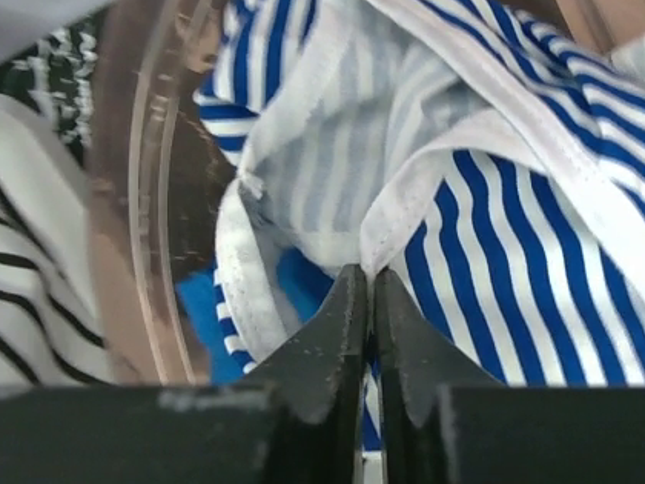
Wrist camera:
Prompt: Which of these two is further from the camera: point <232, 105>, point <79, 198>?
[A] point <79, 198>
[B] point <232, 105>
Response: A

Prompt: Camera-wise, point <350, 286> or point <352, 200>, which is closer?
[A] point <350, 286>
[B] point <352, 200>
Response: A

Prompt: distance from camera to point <307, 386>?
[A] 0.141m
[B] 0.079m
[C] 0.045m
[D] 0.025m
Response: B

